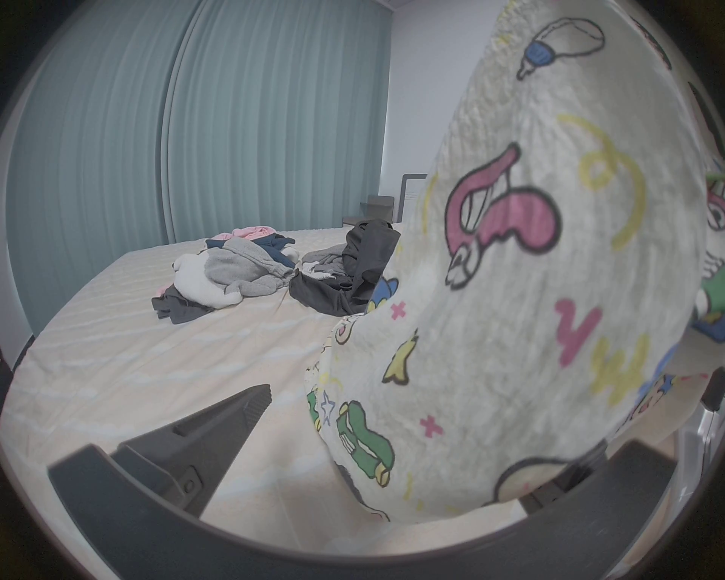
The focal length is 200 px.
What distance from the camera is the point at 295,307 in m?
0.37

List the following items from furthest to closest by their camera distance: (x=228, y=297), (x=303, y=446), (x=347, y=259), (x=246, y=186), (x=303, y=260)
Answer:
(x=246, y=186) → (x=303, y=260) → (x=347, y=259) → (x=228, y=297) → (x=303, y=446)

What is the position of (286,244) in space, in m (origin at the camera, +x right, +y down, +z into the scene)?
(-0.211, -0.128, 0.521)

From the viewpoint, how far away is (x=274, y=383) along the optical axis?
210mm

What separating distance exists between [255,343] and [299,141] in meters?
1.50

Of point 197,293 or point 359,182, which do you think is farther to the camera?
point 359,182

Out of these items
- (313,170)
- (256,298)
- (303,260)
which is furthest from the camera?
(313,170)

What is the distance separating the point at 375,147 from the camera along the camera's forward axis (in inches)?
61.77

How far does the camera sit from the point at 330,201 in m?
1.54

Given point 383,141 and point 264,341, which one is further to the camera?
point 383,141

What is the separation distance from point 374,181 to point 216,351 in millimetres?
1914

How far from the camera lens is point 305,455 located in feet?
0.46

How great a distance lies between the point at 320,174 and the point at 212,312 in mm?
1430

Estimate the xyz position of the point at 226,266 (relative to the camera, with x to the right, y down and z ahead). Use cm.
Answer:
(-28.5, -4.8, 36.2)

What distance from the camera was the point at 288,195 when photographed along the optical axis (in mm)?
1309

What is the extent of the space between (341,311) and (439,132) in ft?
5.03

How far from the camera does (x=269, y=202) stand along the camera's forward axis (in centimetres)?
124.6

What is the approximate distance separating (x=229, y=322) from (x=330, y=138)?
159.5 centimetres

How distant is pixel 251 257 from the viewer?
39.9cm

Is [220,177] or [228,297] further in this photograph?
[220,177]

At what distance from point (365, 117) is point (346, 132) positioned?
0.27m

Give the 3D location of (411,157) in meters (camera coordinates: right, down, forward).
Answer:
(0.409, -1.083, 1.385)

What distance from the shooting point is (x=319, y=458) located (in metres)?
0.14
